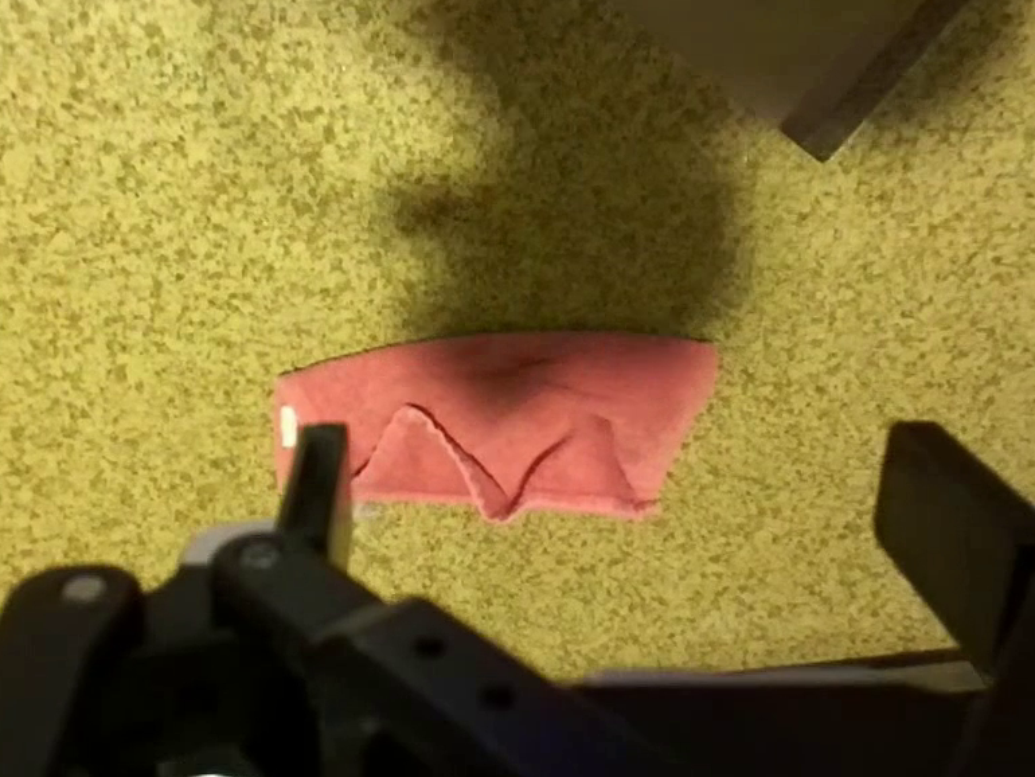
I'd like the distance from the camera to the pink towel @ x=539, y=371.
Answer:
61.6 cm
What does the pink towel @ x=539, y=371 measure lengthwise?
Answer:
26.3 cm
